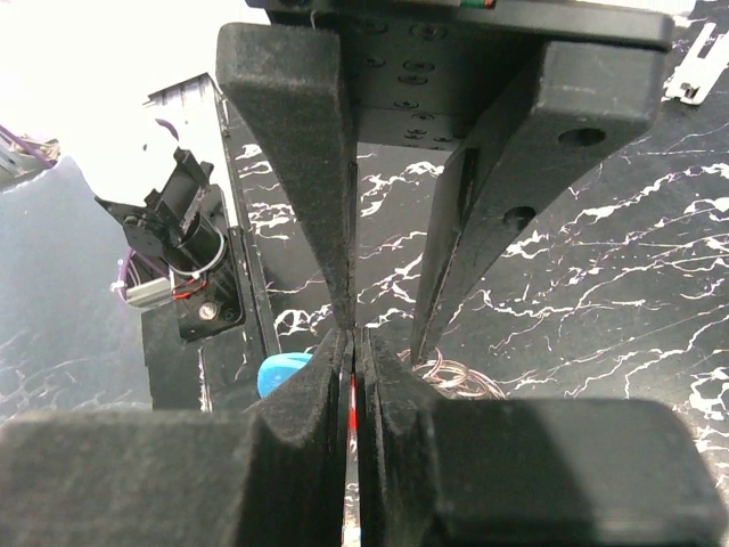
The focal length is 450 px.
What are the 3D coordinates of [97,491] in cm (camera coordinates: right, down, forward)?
(-1.8, 1.5, 3.0)

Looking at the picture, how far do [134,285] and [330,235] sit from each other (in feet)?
1.487

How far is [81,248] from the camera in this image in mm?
552

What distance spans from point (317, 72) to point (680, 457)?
0.071 meters

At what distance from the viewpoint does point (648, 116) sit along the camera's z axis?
0.072 m

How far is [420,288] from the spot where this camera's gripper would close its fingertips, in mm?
35

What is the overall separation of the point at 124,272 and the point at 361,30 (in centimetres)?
51.7

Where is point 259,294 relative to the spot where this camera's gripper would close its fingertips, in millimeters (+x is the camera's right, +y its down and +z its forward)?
(-103, 1, 320)

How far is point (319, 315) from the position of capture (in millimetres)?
445

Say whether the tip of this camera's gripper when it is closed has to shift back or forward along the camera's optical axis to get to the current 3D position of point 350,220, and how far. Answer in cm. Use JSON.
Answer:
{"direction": "back", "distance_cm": 2.4}

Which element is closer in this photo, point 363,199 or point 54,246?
point 363,199

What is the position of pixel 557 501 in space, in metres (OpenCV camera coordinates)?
(0.013, 0.015, 0.030)

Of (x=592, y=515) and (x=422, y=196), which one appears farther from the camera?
(x=422, y=196)

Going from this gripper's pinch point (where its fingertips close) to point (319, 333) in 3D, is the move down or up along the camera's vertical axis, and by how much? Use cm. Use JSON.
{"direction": "down", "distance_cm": 3.7}

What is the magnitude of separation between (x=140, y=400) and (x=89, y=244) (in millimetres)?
234

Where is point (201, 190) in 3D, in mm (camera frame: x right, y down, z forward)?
(-150, -79, 407)

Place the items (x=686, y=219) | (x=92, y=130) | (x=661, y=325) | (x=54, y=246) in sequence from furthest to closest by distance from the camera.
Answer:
(x=54, y=246)
(x=686, y=219)
(x=661, y=325)
(x=92, y=130)

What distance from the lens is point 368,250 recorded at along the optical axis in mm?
470

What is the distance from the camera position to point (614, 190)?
0.450 metres

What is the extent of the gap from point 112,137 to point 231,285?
197 millimetres

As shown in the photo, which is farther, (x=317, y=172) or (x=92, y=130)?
(x=92, y=130)

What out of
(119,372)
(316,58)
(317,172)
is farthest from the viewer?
(119,372)

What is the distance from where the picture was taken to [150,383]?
44.3 centimetres

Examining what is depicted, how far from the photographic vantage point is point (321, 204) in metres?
0.115

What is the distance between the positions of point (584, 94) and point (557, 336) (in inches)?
14.00

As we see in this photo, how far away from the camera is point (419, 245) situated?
46.2cm

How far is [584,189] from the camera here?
45.7 centimetres
